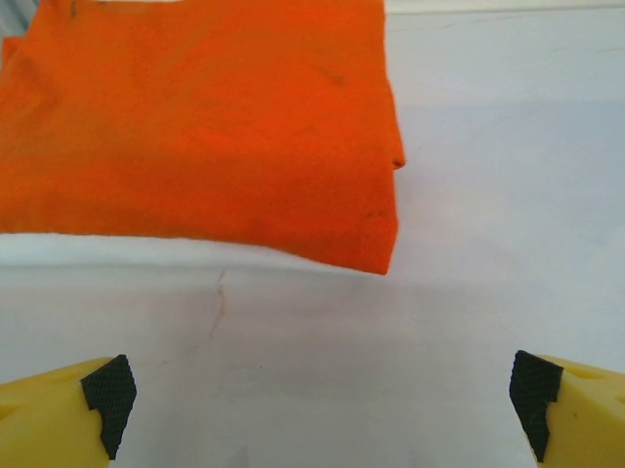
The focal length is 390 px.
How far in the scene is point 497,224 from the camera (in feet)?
0.678

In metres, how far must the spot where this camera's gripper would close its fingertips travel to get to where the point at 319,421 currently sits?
0.071

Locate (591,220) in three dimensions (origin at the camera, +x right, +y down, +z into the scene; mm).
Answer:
(151, -7, 206)

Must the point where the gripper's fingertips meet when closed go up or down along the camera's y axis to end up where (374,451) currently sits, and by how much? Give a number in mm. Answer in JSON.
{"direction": "down", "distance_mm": 49}

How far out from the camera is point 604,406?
0.065 meters

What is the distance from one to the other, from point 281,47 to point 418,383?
0.203 meters

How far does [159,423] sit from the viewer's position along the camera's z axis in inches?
6.07

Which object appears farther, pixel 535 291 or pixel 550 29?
pixel 550 29

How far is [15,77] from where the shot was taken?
0.231 m

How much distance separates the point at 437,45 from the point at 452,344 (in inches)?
10.25

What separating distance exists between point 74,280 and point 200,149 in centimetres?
9.7

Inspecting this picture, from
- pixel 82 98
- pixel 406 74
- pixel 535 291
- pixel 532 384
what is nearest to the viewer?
pixel 532 384

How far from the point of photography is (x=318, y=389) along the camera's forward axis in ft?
0.524

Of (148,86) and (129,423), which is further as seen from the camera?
(148,86)

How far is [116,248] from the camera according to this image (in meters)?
0.182

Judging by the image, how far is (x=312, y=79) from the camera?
21.8cm

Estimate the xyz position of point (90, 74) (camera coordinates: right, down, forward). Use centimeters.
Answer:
(-13.4, -9.6, 22.9)

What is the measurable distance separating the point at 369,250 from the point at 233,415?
88mm

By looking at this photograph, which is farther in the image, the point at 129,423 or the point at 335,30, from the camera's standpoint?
the point at 335,30

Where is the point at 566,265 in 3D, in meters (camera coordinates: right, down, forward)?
(0.127, 0.016, 0.190)

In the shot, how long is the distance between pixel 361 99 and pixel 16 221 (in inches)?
6.96

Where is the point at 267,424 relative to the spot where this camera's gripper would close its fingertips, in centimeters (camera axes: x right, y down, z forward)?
(-2.0, 4.2, 5.9)

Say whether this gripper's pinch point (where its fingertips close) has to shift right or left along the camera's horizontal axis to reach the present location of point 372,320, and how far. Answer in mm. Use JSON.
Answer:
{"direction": "right", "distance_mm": 26}

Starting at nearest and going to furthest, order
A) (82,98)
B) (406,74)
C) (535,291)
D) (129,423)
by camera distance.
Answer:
(129,423) → (535,291) → (82,98) → (406,74)

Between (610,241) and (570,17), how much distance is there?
253 millimetres

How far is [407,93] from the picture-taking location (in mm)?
281

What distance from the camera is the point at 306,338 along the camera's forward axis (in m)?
0.173
